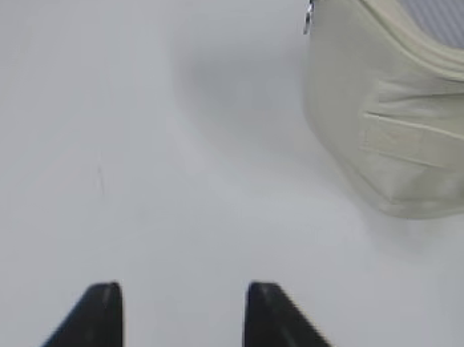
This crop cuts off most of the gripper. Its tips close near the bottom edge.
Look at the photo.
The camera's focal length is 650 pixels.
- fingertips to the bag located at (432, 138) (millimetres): 311
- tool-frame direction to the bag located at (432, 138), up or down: down
